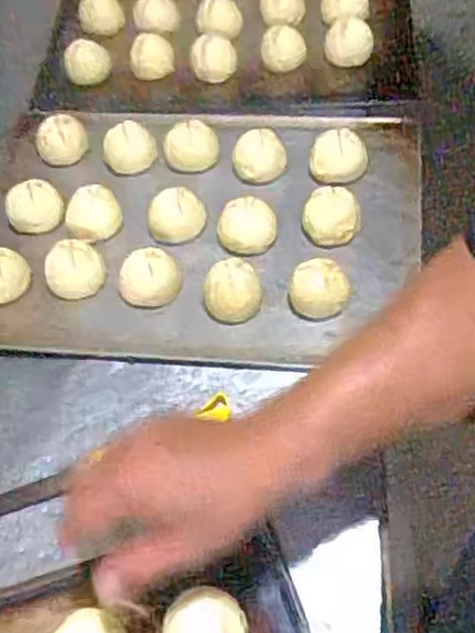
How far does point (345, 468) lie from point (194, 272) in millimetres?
330

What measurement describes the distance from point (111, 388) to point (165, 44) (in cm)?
47.2

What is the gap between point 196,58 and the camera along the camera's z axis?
881 mm

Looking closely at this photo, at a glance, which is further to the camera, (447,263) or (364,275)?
(364,275)

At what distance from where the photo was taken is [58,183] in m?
0.781

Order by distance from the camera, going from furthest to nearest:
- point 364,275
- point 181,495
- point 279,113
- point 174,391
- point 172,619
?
point 279,113
point 364,275
point 174,391
point 172,619
point 181,495

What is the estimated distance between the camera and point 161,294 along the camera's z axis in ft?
2.192

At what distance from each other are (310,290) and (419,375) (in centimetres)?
23.3

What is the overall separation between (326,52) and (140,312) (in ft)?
1.401

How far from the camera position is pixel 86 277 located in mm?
683

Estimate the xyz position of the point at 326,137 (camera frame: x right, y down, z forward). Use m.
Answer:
(0.092, -0.180, 0.758)

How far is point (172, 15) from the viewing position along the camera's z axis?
0.934 meters

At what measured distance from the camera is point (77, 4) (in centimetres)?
91.8

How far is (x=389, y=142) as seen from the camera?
801 mm

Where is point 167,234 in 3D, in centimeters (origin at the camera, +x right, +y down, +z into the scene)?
(-6.9, -7.8, 72.0)

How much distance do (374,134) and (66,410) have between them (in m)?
0.447

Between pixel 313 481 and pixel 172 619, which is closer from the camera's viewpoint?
pixel 313 481

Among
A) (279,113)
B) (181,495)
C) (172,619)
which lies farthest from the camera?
(279,113)

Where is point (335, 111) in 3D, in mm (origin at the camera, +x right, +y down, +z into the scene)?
(112, -230, 842)

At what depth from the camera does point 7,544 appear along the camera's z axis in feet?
1.801

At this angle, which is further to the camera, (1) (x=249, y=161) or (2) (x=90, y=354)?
(1) (x=249, y=161)

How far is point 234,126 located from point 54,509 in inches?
18.40

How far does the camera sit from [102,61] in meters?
0.875
